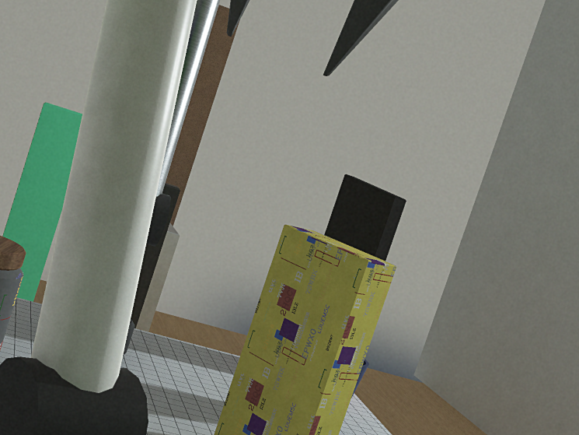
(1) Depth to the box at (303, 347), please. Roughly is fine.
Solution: roughly 81cm
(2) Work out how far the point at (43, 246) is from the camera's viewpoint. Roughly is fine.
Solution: roughly 240cm
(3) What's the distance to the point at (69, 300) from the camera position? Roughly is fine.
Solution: roughly 50cm
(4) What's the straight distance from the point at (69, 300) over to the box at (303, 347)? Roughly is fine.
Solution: roughly 33cm
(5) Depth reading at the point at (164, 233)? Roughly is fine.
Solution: roughly 243cm
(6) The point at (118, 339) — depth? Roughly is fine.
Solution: roughly 51cm
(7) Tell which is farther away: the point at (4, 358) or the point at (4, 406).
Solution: the point at (4, 358)
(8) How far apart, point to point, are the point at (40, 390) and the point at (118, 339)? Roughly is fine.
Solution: roughly 5cm
